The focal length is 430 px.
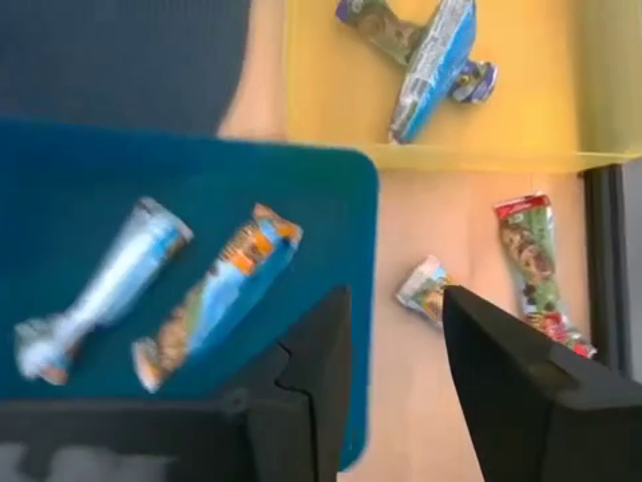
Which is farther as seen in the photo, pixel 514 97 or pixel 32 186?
pixel 514 97

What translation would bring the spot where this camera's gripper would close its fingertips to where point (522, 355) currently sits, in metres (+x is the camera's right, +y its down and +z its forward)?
(0.014, 0.001, -0.040)

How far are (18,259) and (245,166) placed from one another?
0.16 metres

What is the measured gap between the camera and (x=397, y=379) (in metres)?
0.31

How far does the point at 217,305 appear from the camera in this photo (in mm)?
278

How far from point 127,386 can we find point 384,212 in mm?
213

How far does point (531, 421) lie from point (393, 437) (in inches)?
10.65

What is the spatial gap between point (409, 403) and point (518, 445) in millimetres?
261

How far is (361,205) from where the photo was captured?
0.28 metres

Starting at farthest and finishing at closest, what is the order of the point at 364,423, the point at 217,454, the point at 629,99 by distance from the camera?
the point at 629,99
the point at 364,423
the point at 217,454

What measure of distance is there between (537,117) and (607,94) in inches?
2.07

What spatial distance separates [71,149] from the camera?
0.28 metres

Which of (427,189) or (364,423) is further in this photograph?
(427,189)

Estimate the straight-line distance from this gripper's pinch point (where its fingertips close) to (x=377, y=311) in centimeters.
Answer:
21.2

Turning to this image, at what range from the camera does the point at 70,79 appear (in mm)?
316

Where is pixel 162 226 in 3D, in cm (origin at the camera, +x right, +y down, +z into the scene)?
(-10.3, -0.9, 28.8)

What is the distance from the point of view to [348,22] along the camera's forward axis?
32.9cm

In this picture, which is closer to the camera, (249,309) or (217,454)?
(217,454)

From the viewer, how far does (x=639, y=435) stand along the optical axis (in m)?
0.04

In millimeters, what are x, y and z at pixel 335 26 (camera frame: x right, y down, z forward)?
(12, -171, 339)

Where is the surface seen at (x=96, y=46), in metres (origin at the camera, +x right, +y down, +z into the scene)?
(-0.162, -0.141, 0.320)

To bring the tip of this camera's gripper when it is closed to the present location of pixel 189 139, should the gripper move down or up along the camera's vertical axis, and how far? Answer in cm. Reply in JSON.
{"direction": "up", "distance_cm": 7.8}

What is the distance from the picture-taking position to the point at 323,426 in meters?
0.07

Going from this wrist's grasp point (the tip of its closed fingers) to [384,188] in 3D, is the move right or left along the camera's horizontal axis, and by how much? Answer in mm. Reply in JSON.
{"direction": "right", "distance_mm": 31}

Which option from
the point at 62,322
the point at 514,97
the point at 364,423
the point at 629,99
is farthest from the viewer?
the point at 514,97

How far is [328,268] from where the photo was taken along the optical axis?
31.4 centimetres

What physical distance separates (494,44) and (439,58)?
0.08 meters
